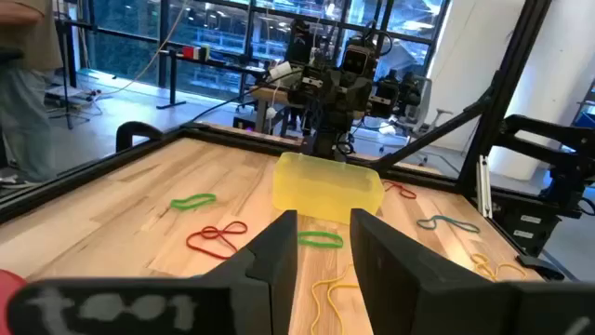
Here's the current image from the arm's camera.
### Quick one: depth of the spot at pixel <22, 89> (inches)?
67.1

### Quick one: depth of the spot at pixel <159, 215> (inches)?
16.9

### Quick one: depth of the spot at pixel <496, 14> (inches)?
137.8

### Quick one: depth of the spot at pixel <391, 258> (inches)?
2.8

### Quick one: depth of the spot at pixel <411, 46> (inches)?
147.4

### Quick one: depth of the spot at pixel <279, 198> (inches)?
19.8

